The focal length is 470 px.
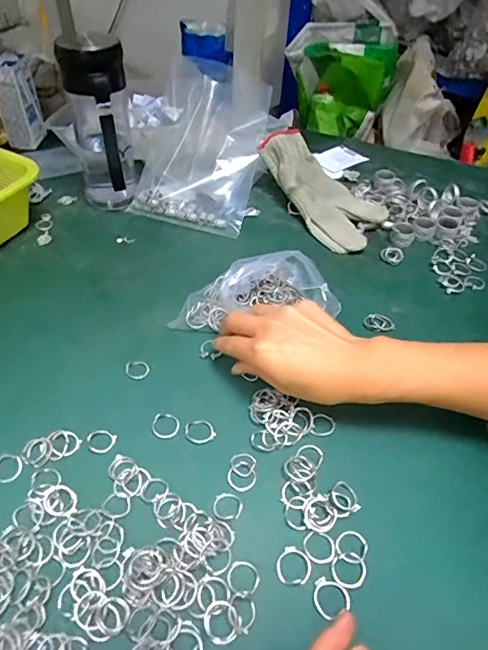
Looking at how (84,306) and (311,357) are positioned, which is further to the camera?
(84,306)

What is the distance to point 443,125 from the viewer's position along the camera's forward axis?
151.9cm

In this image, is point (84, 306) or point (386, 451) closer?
point (386, 451)

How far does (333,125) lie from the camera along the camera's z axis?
1.528m

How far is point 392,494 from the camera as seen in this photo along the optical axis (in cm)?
35.1

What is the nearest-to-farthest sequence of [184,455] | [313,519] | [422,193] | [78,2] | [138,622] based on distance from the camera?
[138,622], [313,519], [184,455], [422,193], [78,2]

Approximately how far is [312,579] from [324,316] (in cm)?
18.3

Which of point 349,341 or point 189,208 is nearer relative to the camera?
point 349,341

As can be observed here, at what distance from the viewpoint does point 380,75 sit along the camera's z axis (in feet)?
4.658

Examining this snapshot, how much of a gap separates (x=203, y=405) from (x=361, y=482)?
0.137m

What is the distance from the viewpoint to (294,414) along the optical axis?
38.3 centimetres

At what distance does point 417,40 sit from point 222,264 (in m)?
1.527

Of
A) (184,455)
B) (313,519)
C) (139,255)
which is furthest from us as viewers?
(139,255)

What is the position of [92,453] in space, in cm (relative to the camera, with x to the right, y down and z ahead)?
(-11.5, 9.8, 35.9)

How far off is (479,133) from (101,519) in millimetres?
1466

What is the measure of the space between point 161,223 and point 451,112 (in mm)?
1302

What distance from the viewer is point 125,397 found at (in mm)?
396

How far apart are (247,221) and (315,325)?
259 mm

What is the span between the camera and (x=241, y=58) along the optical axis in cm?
64.0

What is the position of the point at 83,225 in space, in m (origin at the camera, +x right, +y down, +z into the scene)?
(-0.192, -0.119, 0.565)

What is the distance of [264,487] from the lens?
1.137 feet

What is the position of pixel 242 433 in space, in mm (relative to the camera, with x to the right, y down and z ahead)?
(-1, 86, 376)

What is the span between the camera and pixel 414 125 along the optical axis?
1329 mm
